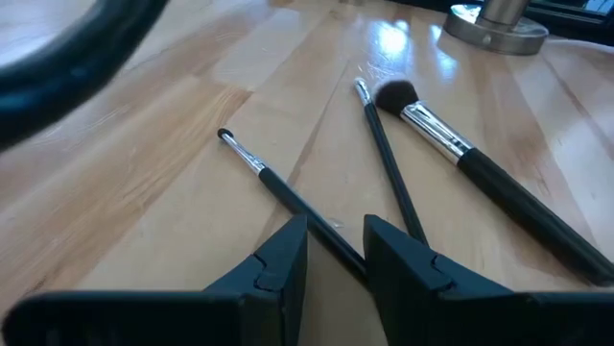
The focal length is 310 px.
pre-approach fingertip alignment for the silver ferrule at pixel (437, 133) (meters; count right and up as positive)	0.058, 0.020
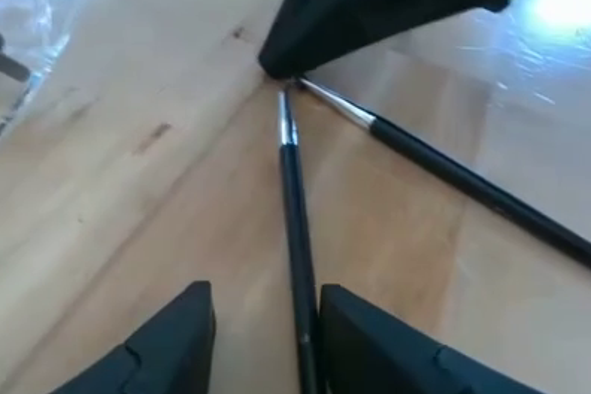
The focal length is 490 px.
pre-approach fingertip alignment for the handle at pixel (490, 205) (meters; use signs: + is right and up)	0.069, 0.012
